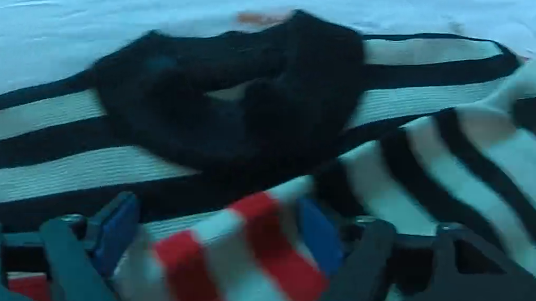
Query: Okay, and how long is the black collar in mm?
Result: 136 mm
Query: What distance separates the bed sheet at (20, 17) from the black collar at (300, 67) in mm?
Result: 204 mm
Query: Check which of the black collar and the bed sheet at (20, 17) is farther from the camera.
Result: The bed sheet
